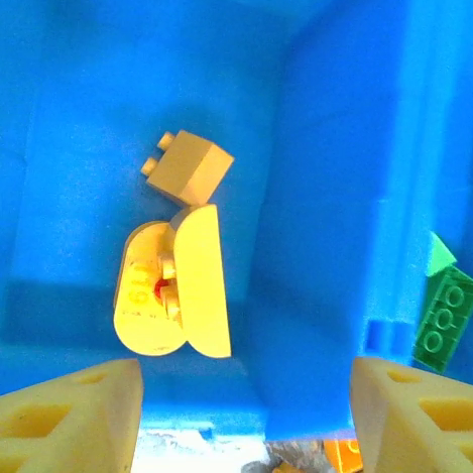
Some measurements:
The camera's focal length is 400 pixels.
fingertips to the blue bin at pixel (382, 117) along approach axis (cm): 7.3
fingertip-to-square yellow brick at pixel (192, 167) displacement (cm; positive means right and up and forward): [-2.5, 1.7, 11.6]
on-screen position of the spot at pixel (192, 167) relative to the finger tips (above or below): above
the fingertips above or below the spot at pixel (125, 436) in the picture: above
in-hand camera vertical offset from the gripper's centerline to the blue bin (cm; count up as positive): 4.8
